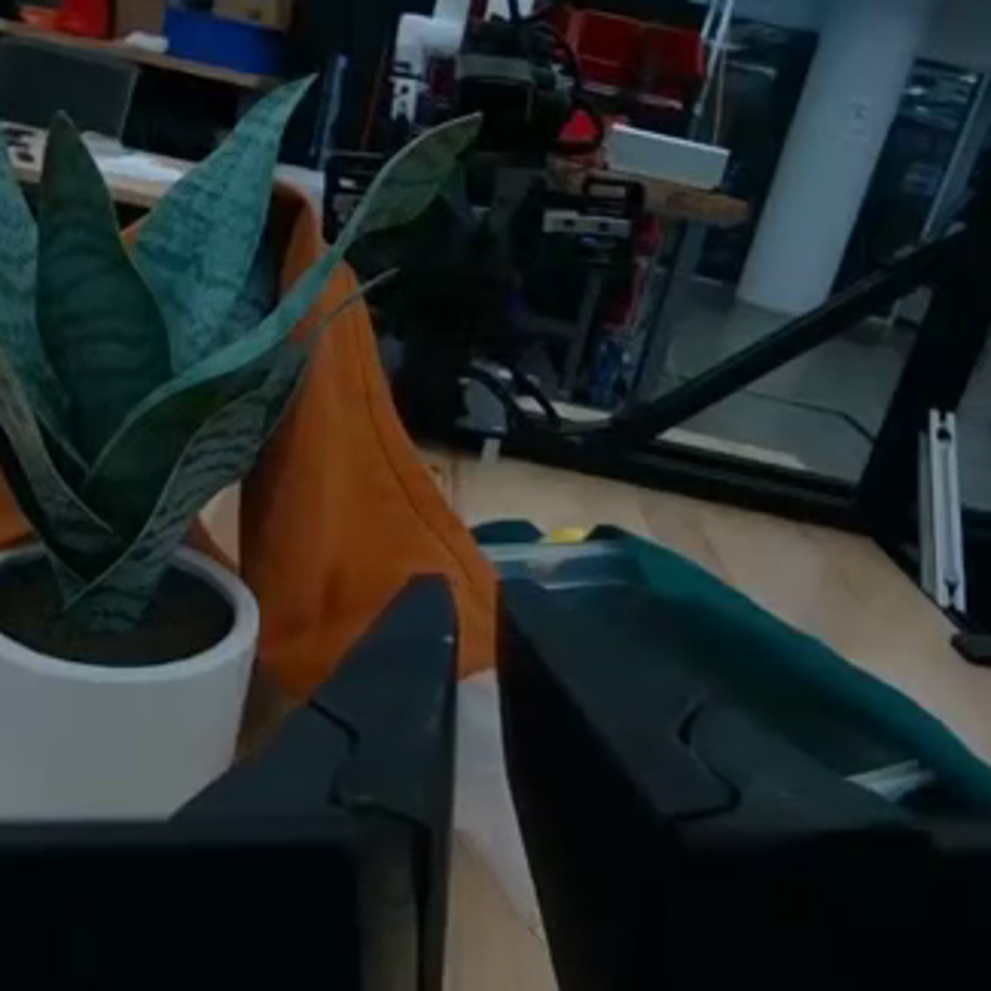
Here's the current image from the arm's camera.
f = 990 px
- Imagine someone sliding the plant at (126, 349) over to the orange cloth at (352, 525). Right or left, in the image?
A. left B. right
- B
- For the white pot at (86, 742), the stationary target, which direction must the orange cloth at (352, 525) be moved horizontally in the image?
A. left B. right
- A
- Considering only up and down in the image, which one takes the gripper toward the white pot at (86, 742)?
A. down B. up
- A
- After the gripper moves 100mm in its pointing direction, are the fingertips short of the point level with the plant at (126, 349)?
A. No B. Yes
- B
